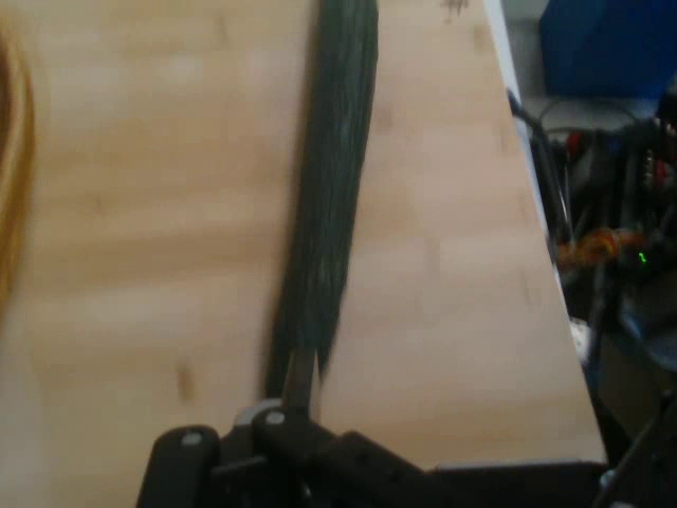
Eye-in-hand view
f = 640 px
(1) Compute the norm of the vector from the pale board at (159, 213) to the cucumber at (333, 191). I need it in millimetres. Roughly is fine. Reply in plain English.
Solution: Measured point to point, the pale board at (159, 213) and the cucumber at (333, 191) are 105 millimeters apart.
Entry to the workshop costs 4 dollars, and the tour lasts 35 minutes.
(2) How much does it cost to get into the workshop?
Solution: 4 dollars
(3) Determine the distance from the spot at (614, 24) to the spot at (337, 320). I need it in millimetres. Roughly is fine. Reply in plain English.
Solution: As the crow flies, the spot at (614, 24) to the spot at (337, 320) is 1116 millimeters.
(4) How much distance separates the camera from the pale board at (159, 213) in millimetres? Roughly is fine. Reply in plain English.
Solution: The distance from the camera to the pale board at (159, 213) is 381 millimeters.
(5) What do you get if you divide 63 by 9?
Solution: Dividing 63 by 9 gives 7.
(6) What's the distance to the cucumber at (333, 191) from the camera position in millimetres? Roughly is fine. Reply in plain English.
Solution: The cucumber at (333, 191) has a depth from the camera of 370 millimeters.
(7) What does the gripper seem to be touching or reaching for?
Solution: The end of a long dark green object
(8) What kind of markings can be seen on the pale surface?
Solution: It has a wood grain pattern with light and darker brown streaks and a few small dark spots.
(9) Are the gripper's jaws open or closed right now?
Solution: They appear to be closed or nearly closed.
